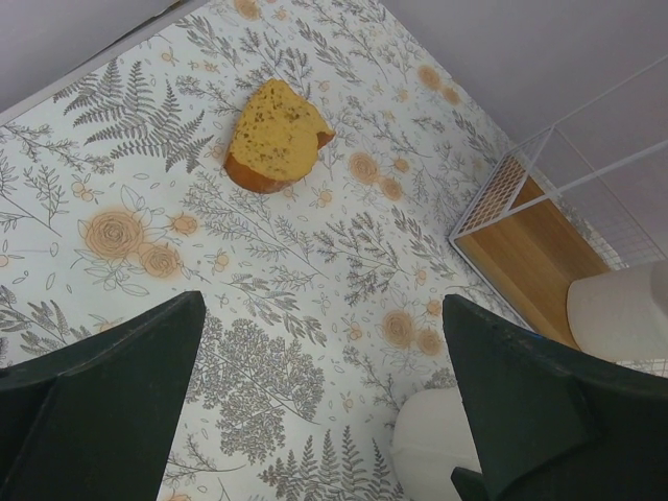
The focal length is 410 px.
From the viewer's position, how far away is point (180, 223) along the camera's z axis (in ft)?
1.167

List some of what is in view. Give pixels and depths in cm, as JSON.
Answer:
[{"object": "bread slice", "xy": [275, 136], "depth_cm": 39.4}]

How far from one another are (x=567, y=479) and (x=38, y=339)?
12.98 inches

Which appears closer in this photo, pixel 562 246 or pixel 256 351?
pixel 256 351

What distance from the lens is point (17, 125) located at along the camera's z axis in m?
0.323

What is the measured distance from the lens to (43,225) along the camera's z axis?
0.310m

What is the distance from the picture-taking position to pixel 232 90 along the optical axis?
417 mm

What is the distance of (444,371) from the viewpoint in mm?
433

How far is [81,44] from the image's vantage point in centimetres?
36.6

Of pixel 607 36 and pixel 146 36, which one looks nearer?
pixel 146 36

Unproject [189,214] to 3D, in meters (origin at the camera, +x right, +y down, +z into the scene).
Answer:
(-0.121, -0.035, 0.362)

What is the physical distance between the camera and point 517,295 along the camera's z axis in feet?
1.626

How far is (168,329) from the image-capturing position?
119 millimetres

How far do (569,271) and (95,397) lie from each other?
1.985 ft

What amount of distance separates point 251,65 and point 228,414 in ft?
1.146

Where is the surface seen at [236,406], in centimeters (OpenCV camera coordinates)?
(-7.3, 12.4, 33.4)

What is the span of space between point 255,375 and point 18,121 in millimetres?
281

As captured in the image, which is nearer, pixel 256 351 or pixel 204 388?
pixel 204 388
